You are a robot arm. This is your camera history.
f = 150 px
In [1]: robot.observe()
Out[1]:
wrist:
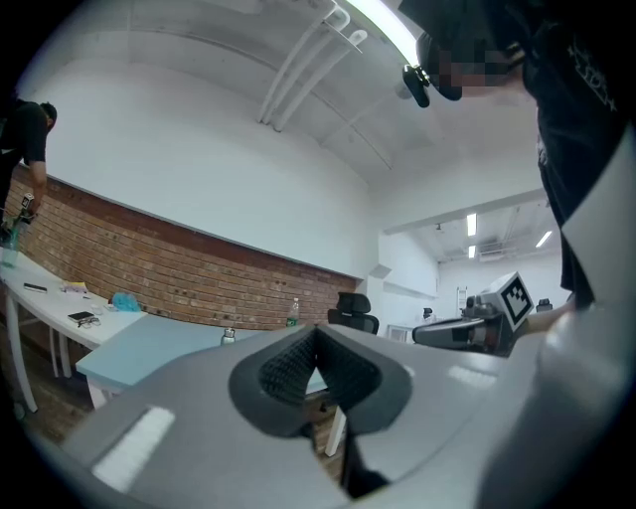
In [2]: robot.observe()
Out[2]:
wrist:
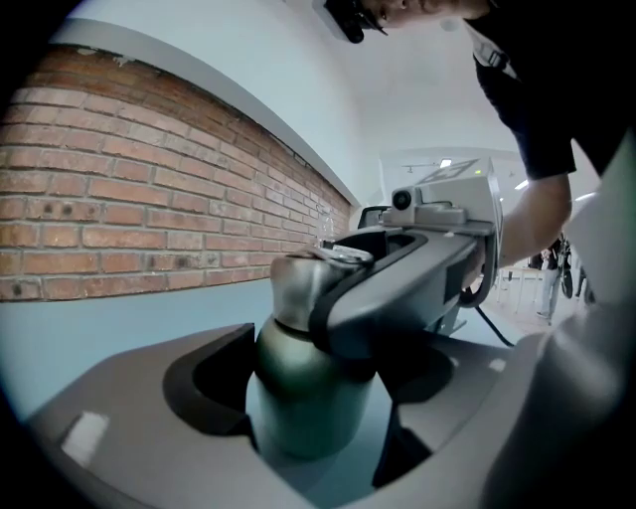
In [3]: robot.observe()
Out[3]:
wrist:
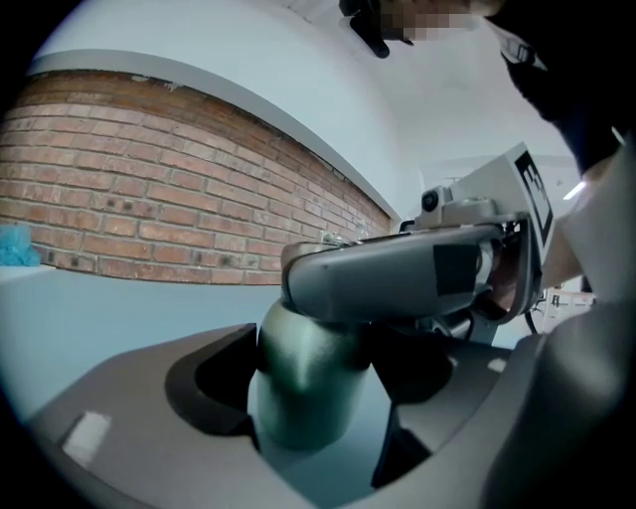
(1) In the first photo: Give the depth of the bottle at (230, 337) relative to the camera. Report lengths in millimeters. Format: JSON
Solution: {"value_mm": 609}
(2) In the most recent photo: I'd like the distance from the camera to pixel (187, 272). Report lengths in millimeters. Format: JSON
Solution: {"value_mm": 371}
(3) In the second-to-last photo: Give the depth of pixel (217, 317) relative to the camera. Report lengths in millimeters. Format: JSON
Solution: {"value_mm": 252}
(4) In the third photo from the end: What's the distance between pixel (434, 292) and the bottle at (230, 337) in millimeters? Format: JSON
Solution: {"value_mm": 5898}
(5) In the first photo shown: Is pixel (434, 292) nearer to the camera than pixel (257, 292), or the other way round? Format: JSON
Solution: {"value": "pixel (257, 292)"}
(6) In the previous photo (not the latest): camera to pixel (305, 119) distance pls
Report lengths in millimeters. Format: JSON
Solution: {"value_mm": 584}
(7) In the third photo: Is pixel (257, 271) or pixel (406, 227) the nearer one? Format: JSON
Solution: {"value": "pixel (257, 271)"}
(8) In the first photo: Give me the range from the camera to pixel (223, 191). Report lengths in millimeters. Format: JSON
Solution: {"value_mm": 967}
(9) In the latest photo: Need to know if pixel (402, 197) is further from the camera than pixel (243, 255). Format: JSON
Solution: {"value": true}
